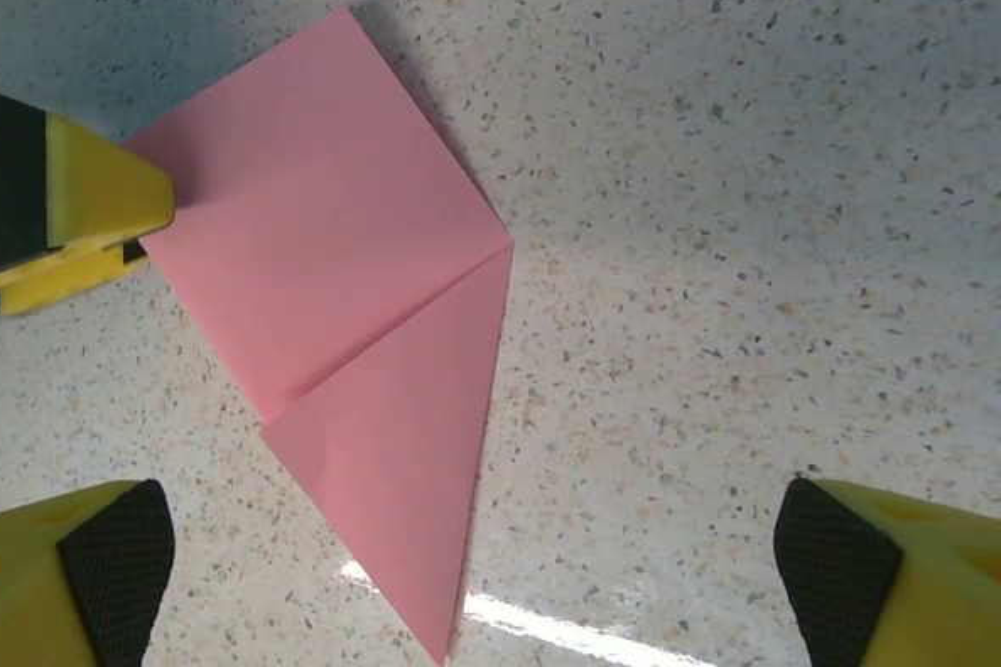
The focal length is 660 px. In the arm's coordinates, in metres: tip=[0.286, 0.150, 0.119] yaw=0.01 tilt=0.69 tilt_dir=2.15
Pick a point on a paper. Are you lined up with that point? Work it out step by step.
Paper: pixel (335, 254)
Spot straight below the gripper: (625, 422)
Error right in the picture ≈ -0.086 m
Error up in the picture ≈ 0.053 m
Picture right, in the arm's axes = (cos(yaw), sin(yaw)) = (cos(0.01), sin(0.01)) = (1.000, 0.010)
Picture up, in the arm's axes = (-sin(yaw), cos(yaw)) = (-0.010, 1.000)
Move = error right × picture right + error up × picture up = -0.086 × (1.000, 0.010) + 0.053 × (-0.010, 1.000) = (-0.087, 0.052) m
New position = tip + move = (0.286, 0.150) + (-0.087, 0.052) = (0.199, 0.202) m
Distance to move = √((-0.087)² + 0.052²) = 0.101 m
Lined up (within 0.02 m)? 0.101 ≥ 0.02, so no
